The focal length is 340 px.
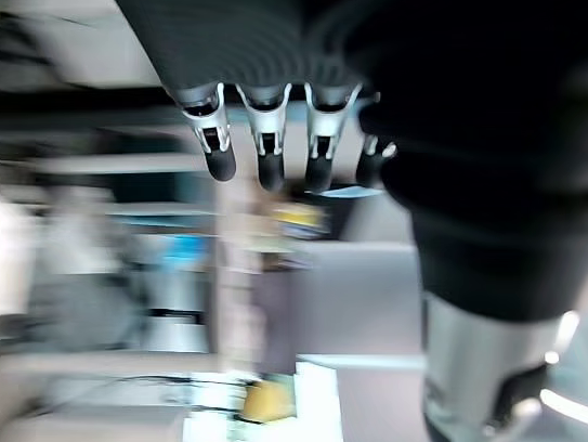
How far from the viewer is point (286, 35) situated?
7.3 centimetres

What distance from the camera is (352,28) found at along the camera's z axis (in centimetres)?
6.5

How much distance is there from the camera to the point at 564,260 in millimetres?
69

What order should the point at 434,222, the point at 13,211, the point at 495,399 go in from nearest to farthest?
the point at 434,222
the point at 495,399
the point at 13,211

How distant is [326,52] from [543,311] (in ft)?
0.26

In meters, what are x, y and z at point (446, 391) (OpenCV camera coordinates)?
(0.080, 0.089, 0.168)

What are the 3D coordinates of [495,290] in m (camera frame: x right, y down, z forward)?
(0.049, 0.017, 0.079)

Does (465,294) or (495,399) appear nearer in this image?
(465,294)

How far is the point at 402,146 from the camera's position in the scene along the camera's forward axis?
7.6 centimetres

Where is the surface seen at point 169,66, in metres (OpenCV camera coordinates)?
(-0.030, -0.038, 0.090)

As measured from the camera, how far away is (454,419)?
0.17 metres

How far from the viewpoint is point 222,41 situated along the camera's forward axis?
0.263 feet

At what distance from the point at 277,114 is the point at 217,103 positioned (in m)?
0.06

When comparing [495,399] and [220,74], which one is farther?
[495,399]

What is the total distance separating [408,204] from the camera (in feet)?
0.26

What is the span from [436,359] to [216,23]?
6.56 inches

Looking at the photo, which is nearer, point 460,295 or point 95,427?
point 460,295

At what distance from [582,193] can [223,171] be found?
0.604 ft

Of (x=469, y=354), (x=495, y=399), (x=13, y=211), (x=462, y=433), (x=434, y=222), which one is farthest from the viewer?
(x=13, y=211)

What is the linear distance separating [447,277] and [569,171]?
0.04 metres

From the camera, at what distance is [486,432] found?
170 millimetres

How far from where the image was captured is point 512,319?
8.3cm
